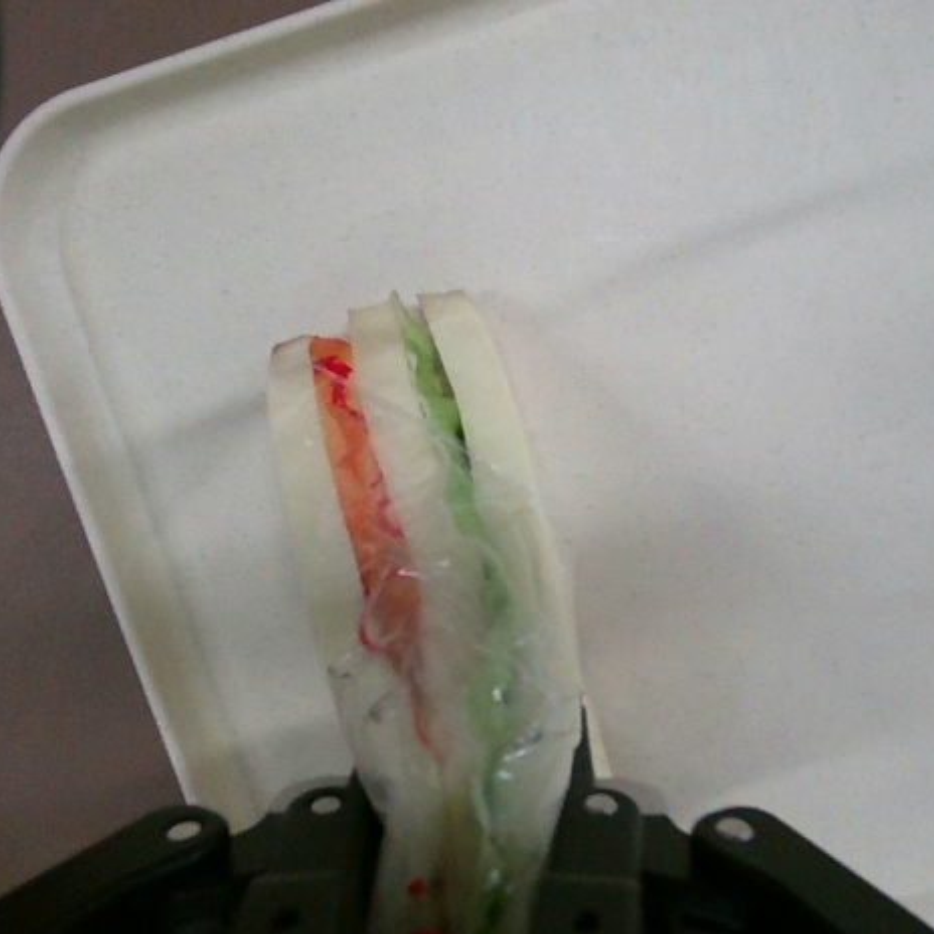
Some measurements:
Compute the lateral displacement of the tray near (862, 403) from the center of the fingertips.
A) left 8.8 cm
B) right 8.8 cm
B
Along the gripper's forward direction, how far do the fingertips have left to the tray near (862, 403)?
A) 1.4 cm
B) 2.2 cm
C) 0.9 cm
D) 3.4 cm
D
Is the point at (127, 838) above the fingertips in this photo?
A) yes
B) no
B
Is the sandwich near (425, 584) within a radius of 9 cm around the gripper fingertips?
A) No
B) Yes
B
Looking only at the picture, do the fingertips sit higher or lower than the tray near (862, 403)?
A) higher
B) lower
B
